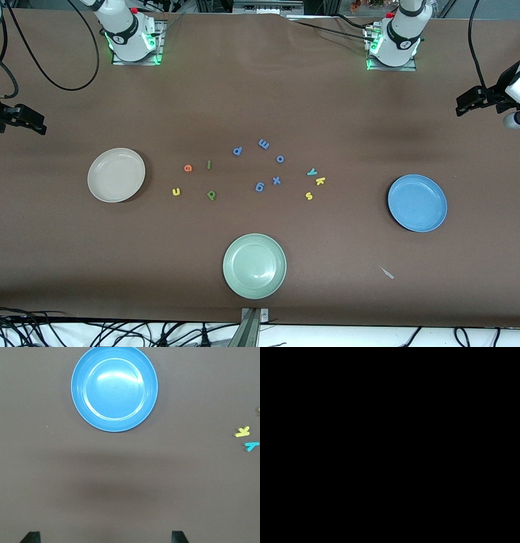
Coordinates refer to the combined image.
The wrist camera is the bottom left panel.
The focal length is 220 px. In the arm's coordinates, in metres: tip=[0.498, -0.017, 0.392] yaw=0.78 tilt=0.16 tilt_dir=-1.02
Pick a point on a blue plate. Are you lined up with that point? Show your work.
Blue plate: at (114, 386)
Spot straight below the gripper: (122, 437)
Gap right in the image ≈ -0.017 m
Gap up in the image ≈ 0.121 m
Image right, in the arm's axes = (cos(yaw), sin(yaw)) = (cos(0.78), sin(0.78)) = (0.711, 0.703)
Image up, in the arm's axes = (-sin(yaw), cos(yaw)) = (-0.703, 0.711)
Move = gap right × image right + gap up × image up = -0.017 × (0.711, 0.703) + 0.121 × (-0.703, 0.711) = (-0.097, 0.074) m
Goal = tip + move = (0.498, -0.017) + (-0.097, 0.074) = (0.401, 0.057) m
Distance to move = √((-0.097)² + 0.074²) = 0.122 m
Lined up (within 0.02 m)? 0.122 ≥ 0.02, so no
